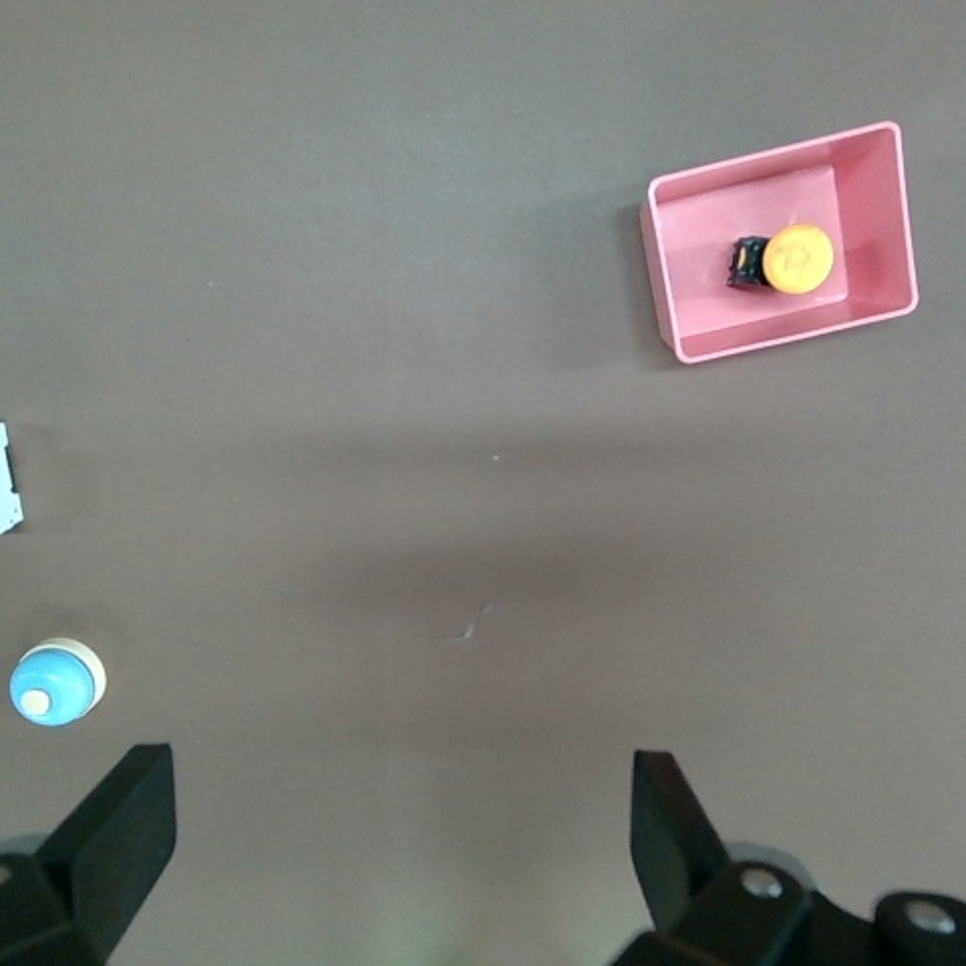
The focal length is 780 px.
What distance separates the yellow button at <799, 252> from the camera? 44 cm
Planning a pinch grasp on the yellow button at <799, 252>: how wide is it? 4 cm
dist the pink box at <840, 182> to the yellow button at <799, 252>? 10 cm
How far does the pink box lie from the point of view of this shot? 50 cm
